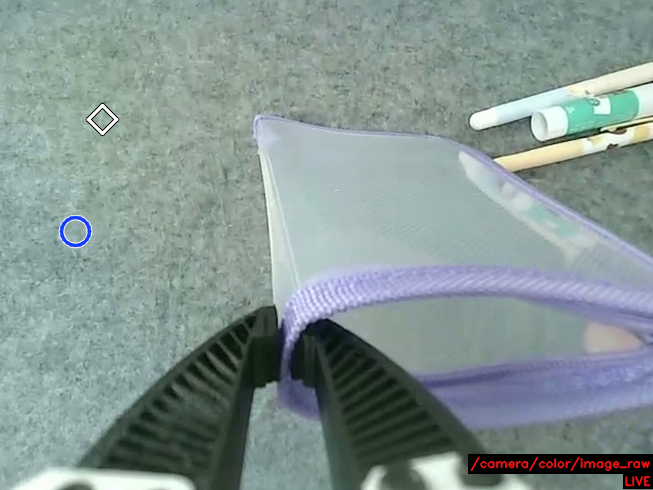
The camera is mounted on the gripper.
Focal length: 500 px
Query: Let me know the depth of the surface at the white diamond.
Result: 12.4 inches
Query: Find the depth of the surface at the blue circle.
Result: 11.6 inches
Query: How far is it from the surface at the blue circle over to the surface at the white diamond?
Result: 3.0 inches
